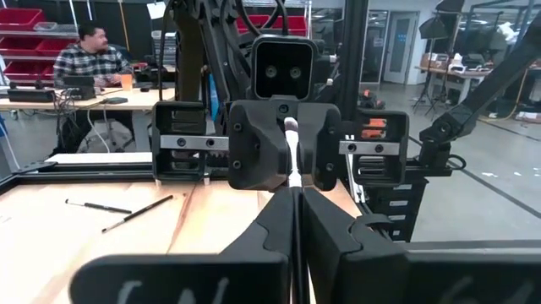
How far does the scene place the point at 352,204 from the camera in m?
0.541

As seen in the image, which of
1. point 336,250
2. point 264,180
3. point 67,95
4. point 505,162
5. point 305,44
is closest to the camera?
point 336,250

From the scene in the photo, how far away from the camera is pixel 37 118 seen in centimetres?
357.0

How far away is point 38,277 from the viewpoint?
1.187ft

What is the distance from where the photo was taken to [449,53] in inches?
155.09

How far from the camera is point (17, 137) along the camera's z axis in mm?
2937

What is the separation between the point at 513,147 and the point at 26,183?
445.3 cm

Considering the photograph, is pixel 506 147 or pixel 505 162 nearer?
pixel 505 162

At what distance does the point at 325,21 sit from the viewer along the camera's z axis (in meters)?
3.927

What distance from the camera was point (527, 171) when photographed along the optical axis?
8.883 ft

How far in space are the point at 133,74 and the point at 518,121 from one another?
5.475m

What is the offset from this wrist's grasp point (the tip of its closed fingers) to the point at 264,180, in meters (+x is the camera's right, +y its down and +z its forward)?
(-0.015, -0.004, 0.046)

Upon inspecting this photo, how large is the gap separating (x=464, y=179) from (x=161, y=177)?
2992mm

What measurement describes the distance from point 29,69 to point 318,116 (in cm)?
485.1

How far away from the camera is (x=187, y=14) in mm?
398

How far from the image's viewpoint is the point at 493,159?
117.67 inches

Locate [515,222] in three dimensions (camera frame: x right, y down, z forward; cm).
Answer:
(171.1, 48.1, 191.3)

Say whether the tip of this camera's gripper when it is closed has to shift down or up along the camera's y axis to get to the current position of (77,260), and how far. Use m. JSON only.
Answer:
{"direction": "down", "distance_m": 0.134}

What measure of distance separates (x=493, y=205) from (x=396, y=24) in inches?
130.11

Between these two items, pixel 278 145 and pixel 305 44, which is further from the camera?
pixel 305 44

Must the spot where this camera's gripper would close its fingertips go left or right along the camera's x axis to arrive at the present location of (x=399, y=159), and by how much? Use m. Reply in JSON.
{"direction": "right", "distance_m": 0.085}

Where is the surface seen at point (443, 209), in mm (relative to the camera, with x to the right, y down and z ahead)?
(1293, 414, 2059)

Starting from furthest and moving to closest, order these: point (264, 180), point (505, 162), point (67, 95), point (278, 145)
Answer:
point (505, 162)
point (67, 95)
point (264, 180)
point (278, 145)

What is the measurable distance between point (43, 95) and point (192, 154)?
2.059m

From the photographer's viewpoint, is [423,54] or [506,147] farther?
[423,54]

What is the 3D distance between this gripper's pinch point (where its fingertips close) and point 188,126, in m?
0.129

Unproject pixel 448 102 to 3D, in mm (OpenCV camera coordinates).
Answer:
(2630, -776, 4067)
